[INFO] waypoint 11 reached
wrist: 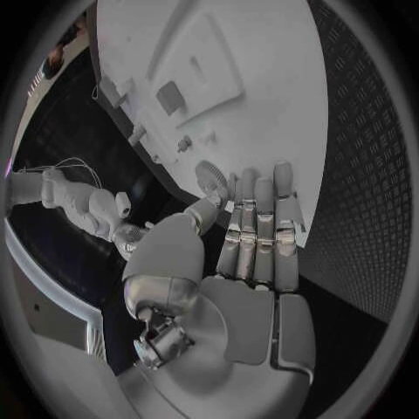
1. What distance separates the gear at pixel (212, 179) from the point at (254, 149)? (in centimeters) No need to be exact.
8 centimetres
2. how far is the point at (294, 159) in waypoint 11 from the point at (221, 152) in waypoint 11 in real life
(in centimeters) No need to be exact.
8 centimetres
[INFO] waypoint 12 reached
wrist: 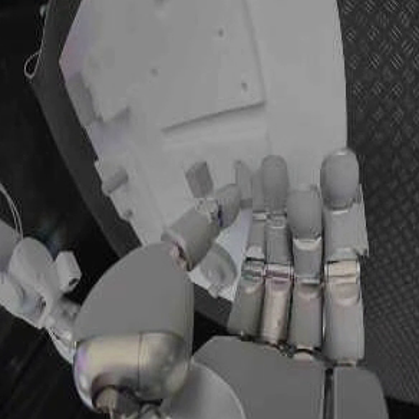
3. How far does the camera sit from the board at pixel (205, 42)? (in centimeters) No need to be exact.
11 centimetres
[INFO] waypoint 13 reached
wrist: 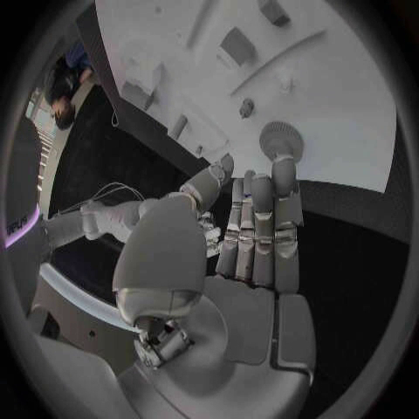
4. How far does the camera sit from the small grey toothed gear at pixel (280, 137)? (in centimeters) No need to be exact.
12 centimetres
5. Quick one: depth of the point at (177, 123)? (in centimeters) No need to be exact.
18 centimetres
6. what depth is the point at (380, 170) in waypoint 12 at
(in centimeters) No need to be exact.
9 centimetres
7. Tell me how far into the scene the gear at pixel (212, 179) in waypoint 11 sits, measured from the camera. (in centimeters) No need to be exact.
16 centimetres
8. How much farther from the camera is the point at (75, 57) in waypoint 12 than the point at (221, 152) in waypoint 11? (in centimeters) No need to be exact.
8 centimetres
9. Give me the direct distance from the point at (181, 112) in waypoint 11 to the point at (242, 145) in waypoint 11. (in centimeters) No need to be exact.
7 centimetres
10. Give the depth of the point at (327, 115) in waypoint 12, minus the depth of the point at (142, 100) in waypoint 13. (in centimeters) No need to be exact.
-6 centimetres
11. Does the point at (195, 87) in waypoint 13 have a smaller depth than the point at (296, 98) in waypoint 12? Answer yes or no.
No
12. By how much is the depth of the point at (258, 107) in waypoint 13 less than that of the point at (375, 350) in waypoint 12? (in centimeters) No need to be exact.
4 centimetres
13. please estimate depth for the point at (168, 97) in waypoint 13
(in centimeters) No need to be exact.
16 centimetres
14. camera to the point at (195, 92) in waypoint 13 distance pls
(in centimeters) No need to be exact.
14 centimetres
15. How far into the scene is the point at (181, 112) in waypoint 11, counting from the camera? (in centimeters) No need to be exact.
11 centimetres
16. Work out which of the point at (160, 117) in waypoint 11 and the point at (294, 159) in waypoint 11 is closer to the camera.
The point at (294, 159) in waypoint 11
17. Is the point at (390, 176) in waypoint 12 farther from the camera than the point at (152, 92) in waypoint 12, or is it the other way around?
The point at (152, 92) in waypoint 12
